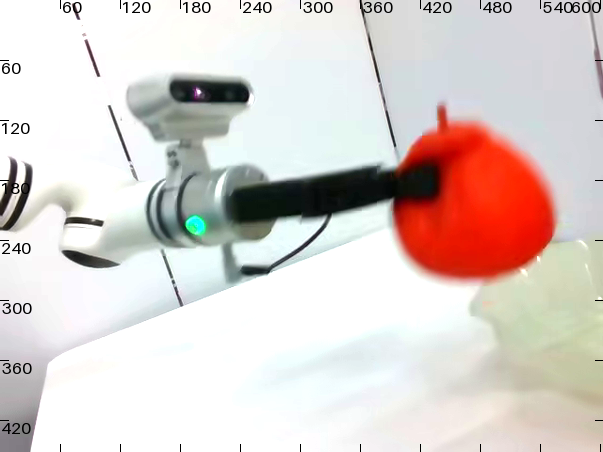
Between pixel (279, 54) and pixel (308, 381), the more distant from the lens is pixel (279, 54).
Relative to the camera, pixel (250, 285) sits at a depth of 86.0 centimeters.
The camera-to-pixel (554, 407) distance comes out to 39.5 centimeters.
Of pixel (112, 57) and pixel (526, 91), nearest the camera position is pixel (526, 91).
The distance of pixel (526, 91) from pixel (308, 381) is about 39.8 centimeters.
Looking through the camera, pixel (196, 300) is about 87.4 centimeters away.
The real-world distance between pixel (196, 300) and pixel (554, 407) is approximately 58.7 centimeters.
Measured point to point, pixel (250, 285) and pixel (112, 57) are 37.5 centimeters apart.
